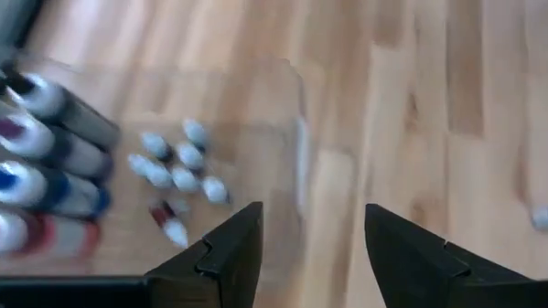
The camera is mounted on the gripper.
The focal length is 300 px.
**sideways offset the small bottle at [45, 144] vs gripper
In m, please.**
left 0.201 meters

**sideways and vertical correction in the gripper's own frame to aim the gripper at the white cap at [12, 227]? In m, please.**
left 0.203 meters, then down 0.052 meters

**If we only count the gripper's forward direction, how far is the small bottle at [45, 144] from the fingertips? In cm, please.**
~12.1 centimeters

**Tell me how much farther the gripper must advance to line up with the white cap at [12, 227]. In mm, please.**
~79 millimeters

